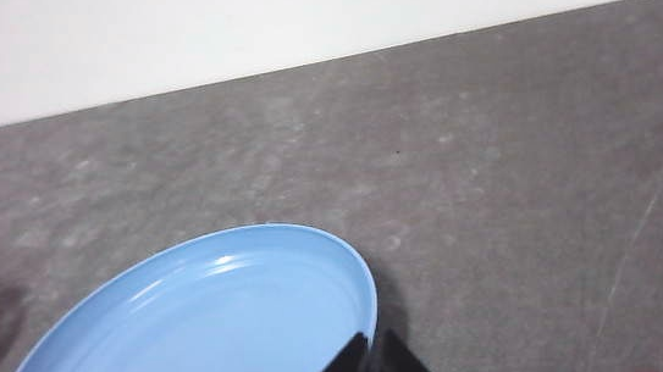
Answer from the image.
- the blue plate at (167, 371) left-right offset from the fingertips: 11 centimetres left.
- the blue plate offset above or below gripper aim (wrist camera): 12 centimetres down.
- TCP to the blue plate along tool axis: 15 centimetres.
